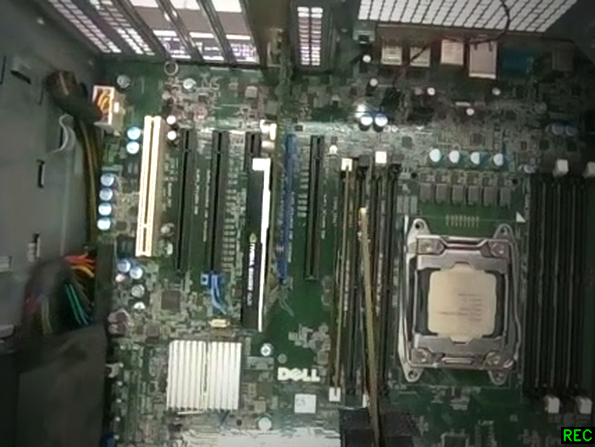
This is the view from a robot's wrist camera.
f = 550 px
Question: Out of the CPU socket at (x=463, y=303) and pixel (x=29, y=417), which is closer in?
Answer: pixel (x=29, y=417)

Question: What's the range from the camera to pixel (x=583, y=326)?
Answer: 34.0 cm

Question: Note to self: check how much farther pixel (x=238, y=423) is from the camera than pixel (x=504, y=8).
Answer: 6.1 cm

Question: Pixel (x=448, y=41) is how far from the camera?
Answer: 32.5 cm

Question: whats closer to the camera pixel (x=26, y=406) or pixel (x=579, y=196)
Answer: pixel (x=26, y=406)

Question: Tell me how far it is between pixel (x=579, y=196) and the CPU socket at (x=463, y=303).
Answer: 10.3 cm

